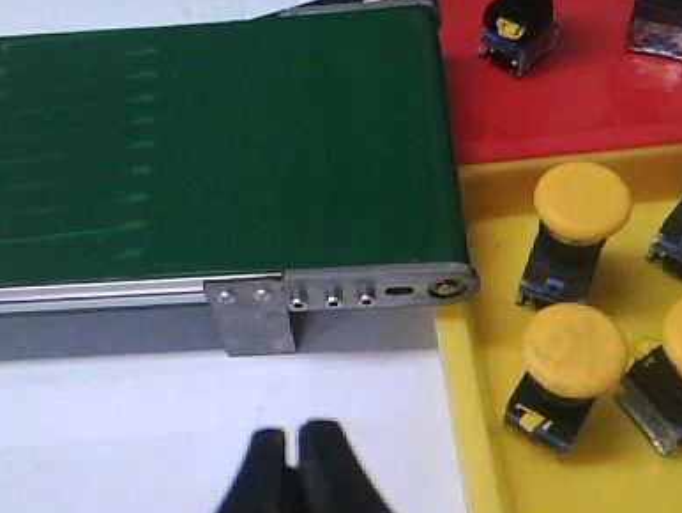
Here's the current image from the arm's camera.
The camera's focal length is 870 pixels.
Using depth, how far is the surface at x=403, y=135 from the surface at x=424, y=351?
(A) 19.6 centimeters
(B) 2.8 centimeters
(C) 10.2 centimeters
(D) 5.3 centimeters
(C) 10.2 centimeters

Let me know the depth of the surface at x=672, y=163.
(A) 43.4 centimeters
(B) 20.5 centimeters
(A) 43.4 centimeters

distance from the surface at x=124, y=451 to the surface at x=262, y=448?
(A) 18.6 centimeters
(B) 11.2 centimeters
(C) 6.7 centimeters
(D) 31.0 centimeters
(D) 31.0 centimeters

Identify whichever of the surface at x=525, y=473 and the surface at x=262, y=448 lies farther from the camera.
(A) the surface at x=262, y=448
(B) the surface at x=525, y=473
(B) the surface at x=525, y=473

